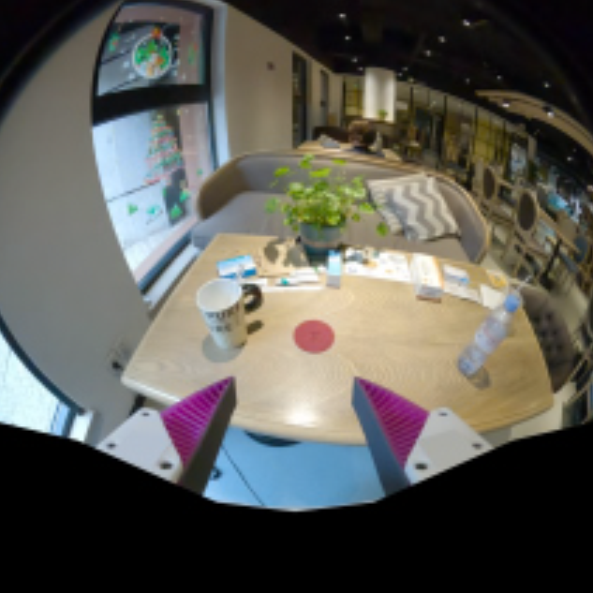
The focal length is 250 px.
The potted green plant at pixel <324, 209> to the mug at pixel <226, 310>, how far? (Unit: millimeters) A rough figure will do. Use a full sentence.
The actual distance between the potted green plant at pixel <324, 209> and the mug at pixel <226, 310> is close to 391 millimetres.
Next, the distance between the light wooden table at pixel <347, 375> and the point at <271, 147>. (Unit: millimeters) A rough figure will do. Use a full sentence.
From the light wooden table at pixel <347, 375> to the point at <271, 147> it is 2842 millimetres.
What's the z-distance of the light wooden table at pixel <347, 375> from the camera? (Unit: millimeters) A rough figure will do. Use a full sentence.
The range from the camera to the light wooden table at pixel <347, 375> is 471 millimetres.
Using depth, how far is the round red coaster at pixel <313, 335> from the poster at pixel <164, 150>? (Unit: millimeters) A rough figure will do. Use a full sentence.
The distance from the round red coaster at pixel <313, 335> to the poster at pixel <164, 150> is 1412 millimetres.
